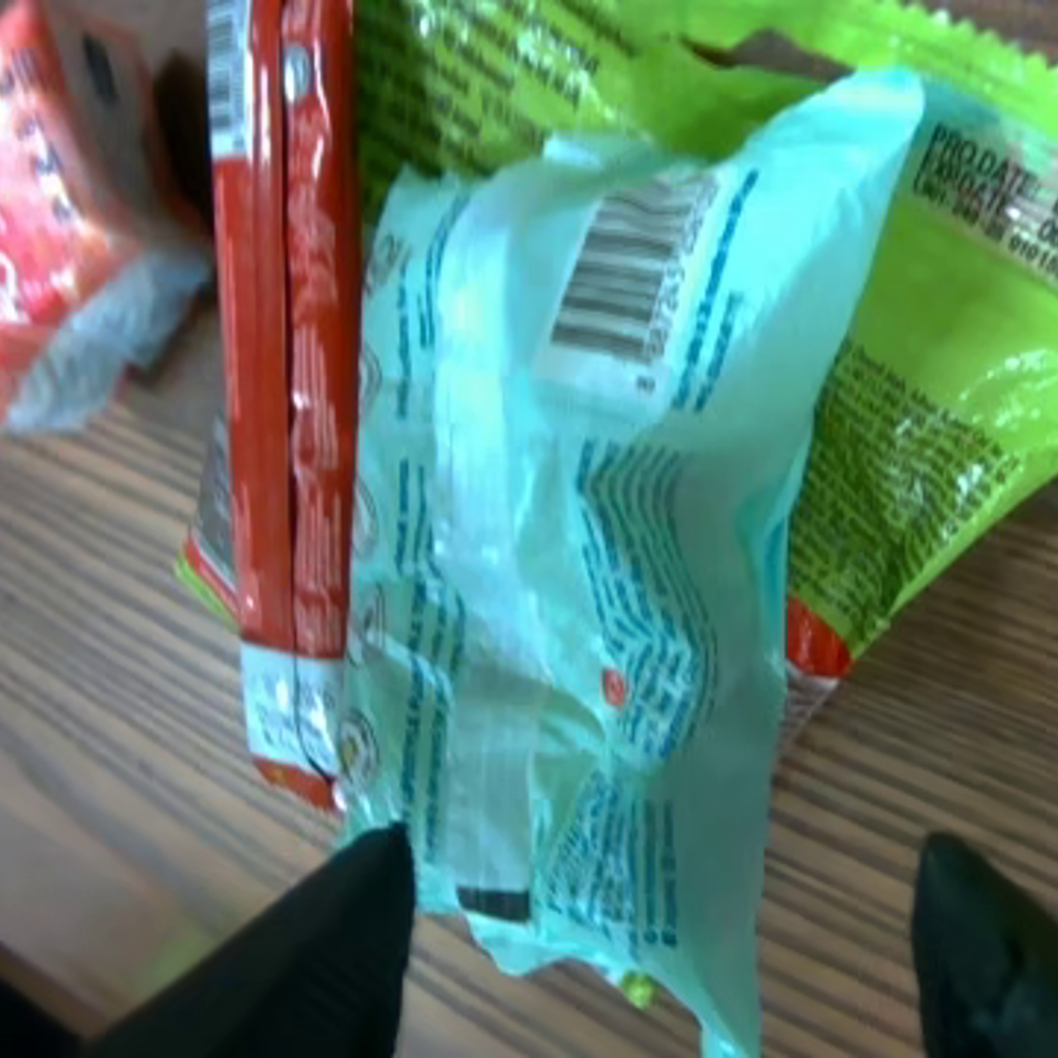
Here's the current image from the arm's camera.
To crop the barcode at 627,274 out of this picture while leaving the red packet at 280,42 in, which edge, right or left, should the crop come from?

right

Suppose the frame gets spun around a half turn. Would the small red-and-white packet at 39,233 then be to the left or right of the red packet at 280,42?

right

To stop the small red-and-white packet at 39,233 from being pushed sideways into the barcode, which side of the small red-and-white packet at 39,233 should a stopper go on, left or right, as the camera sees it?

right

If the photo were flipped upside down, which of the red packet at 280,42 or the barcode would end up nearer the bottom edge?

the red packet

